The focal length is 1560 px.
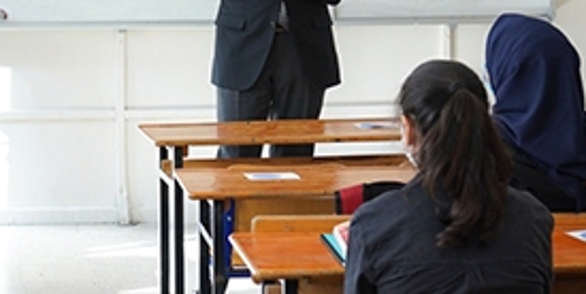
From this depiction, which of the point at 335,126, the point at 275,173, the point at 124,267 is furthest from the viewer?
the point at 124,267

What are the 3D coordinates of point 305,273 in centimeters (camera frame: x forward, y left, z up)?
(292, -2, -24)

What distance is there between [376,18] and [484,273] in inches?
195

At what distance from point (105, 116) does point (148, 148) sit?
26 cm

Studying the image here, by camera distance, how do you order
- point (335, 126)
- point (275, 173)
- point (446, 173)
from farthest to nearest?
point (335, 126)
point (275, 173)
point (446, 173)

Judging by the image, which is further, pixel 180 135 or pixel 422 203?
pixel 180 135

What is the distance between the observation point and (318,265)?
2.98 m

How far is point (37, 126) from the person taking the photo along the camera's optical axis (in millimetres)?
7742

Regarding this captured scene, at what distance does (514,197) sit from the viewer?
9.39ft

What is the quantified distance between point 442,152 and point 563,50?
1051 millimetres

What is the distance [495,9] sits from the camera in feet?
25.4

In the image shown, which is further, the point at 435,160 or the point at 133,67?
the point at 133,67

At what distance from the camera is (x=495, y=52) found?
384 cm

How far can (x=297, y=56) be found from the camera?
5.36m

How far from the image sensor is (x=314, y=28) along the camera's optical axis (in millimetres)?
5394

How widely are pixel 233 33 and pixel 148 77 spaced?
2.48 m

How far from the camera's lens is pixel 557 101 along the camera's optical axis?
146 inches

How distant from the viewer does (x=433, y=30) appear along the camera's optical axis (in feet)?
25.7

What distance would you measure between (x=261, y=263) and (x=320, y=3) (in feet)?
8.36

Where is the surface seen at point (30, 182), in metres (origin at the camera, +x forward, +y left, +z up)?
(7.76, 1.29, -0.17)

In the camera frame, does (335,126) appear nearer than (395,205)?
No

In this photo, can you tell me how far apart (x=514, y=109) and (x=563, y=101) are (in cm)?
12

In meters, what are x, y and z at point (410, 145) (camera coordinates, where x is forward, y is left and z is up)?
(2.91, -0.22, 0.00)
